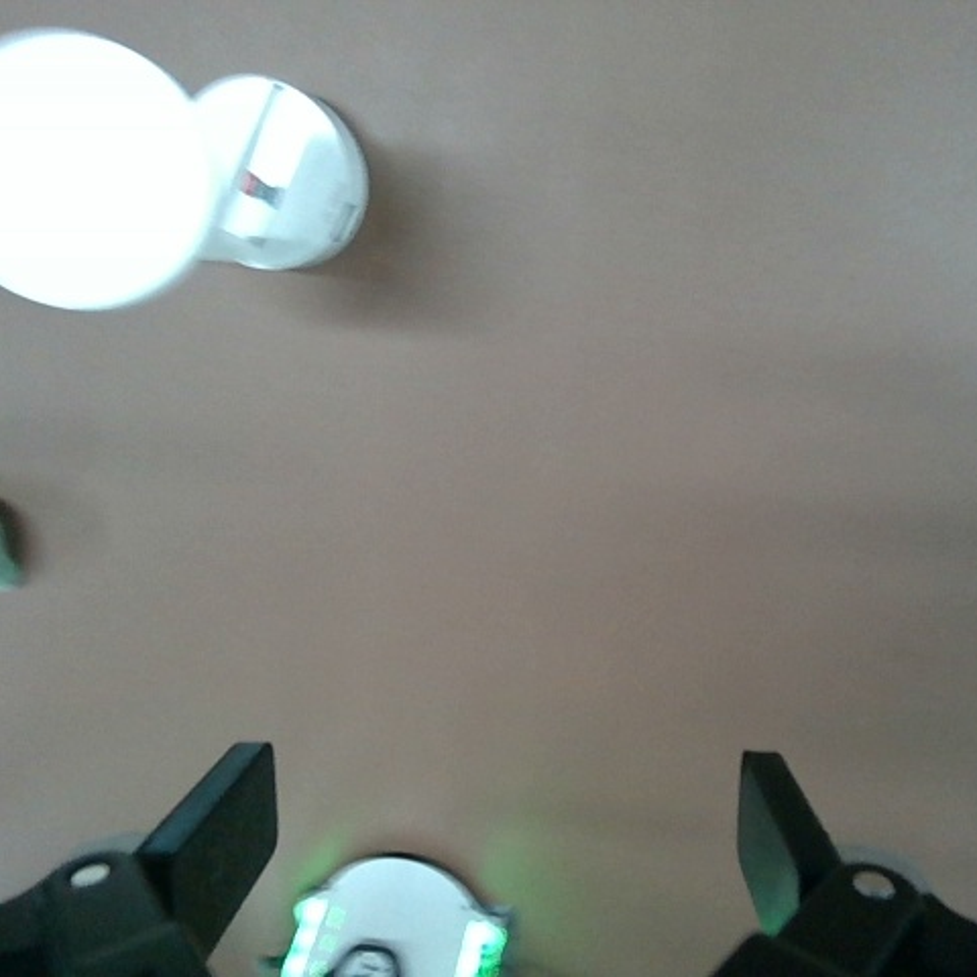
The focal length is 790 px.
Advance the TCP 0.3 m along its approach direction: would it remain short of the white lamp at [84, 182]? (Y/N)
N.

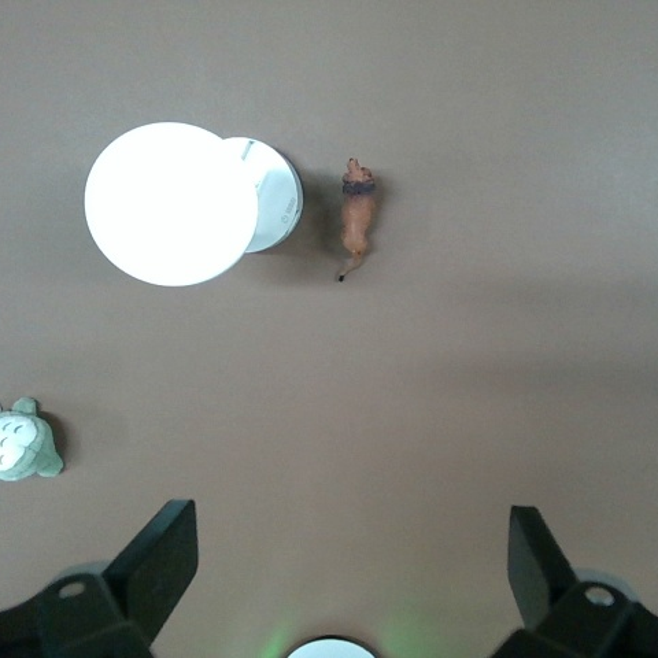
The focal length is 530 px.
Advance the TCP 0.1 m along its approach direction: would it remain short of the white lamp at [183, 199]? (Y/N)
Y.

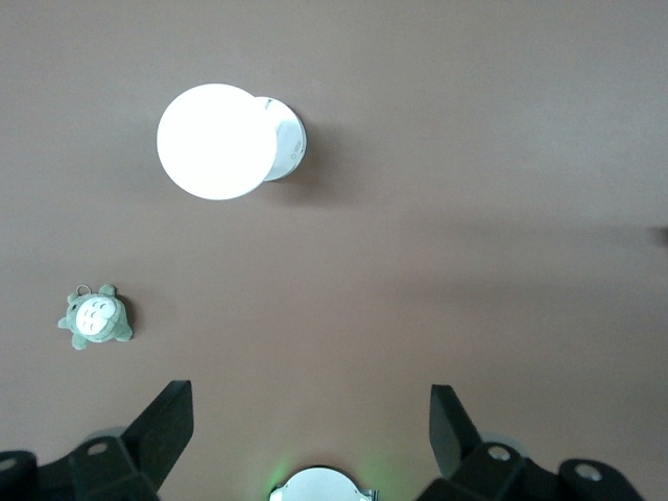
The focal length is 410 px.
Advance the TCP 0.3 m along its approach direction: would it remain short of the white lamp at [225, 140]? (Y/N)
N.

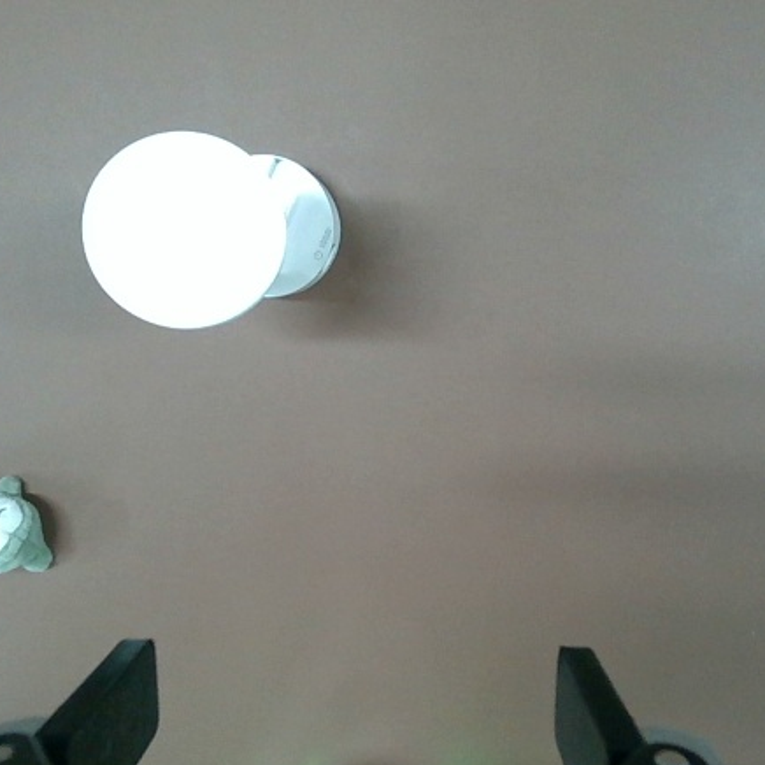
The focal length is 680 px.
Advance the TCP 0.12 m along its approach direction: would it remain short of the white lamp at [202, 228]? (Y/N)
Y.

